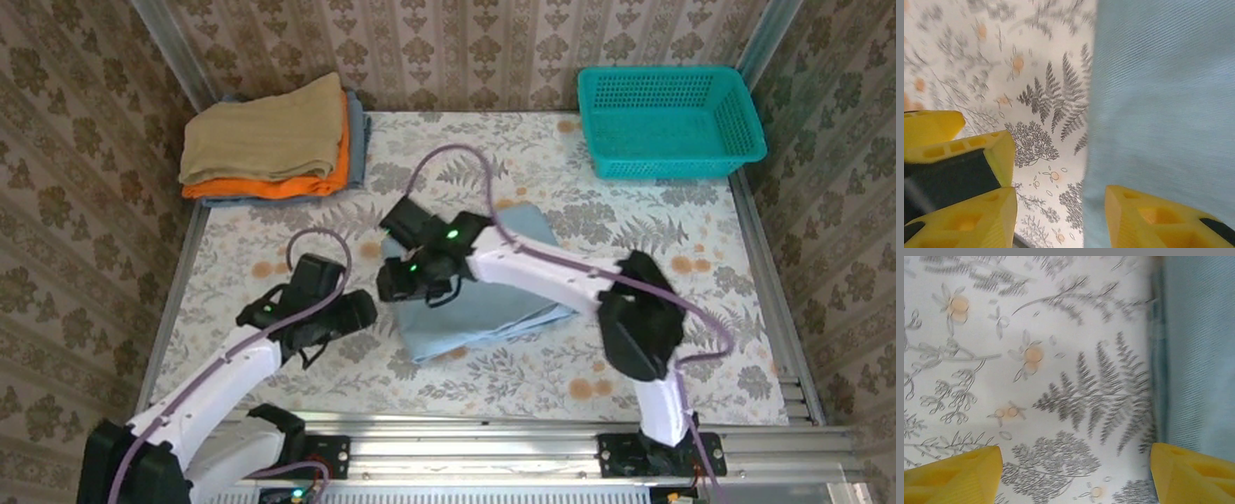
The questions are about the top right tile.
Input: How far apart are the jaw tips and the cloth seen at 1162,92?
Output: 12.1 cm
